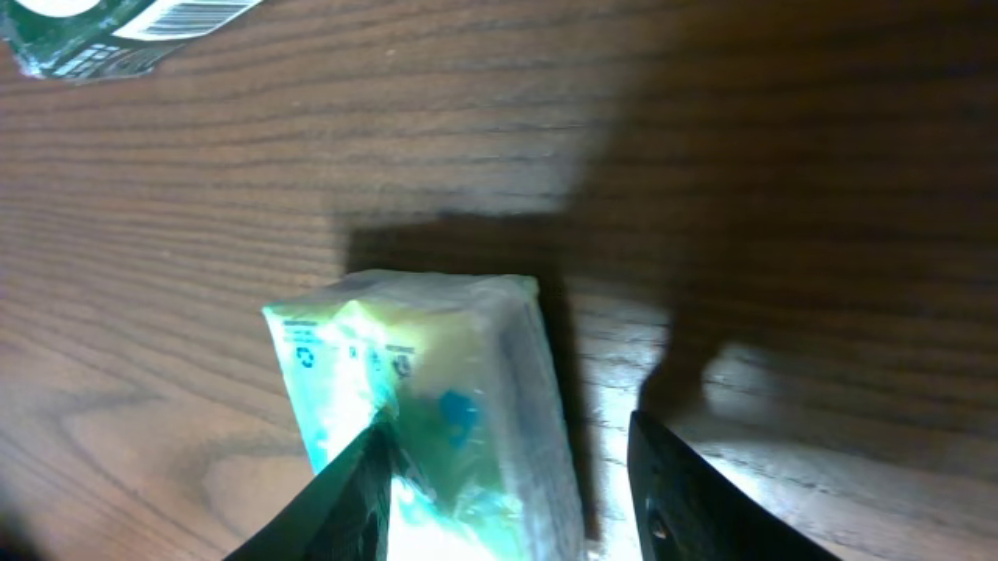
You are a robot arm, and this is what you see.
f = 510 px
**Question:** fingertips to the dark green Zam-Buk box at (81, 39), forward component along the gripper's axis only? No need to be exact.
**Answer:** 1 in.

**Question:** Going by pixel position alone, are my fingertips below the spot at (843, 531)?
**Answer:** No.

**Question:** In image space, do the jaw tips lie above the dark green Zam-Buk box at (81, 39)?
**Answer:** No.

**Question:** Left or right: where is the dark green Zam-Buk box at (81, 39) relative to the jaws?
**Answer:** Left.

